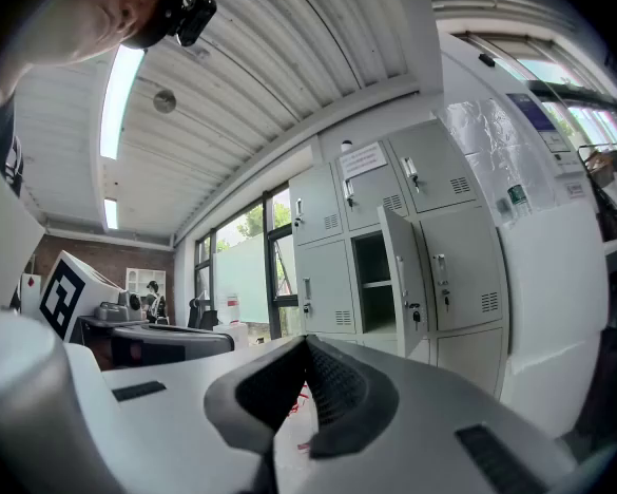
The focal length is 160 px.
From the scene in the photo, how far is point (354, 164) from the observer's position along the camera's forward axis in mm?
734

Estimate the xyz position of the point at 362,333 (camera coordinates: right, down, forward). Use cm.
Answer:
(22.3, 35.5, 58.9)

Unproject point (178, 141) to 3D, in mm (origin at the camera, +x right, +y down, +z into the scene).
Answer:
(-1476, -1217, 1345)

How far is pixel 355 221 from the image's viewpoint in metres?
0.69

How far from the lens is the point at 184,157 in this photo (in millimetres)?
1579

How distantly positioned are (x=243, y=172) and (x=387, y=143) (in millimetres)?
1823

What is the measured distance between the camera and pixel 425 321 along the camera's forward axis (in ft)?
1.50

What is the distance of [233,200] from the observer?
2.21 metres

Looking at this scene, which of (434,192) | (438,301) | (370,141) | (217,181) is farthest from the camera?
(217,181)

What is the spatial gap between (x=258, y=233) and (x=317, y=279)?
1685 millimetres

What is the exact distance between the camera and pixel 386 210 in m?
0.42

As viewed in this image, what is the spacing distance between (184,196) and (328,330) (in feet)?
9.81

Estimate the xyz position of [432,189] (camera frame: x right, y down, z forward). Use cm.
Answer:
(49.4, -23.4, 52.3)

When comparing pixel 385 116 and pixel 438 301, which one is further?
pixel 385 116

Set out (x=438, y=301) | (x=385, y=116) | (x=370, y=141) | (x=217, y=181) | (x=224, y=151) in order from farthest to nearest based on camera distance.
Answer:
(x=217, y=181)
(x=224, y=151)
(x=385, y=116)
(x=370, y=141)
(x=438, y=301)

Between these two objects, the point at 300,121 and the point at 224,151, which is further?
the point at 224,151

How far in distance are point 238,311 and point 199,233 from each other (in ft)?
7.84

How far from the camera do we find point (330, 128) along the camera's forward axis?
1.43 m

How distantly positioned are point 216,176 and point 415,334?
269.5 cm

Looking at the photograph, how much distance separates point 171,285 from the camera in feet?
10.61

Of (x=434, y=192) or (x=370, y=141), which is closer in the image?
(x=434, y=192)

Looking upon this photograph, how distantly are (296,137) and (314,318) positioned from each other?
169.8 cm

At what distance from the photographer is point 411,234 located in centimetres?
53.0
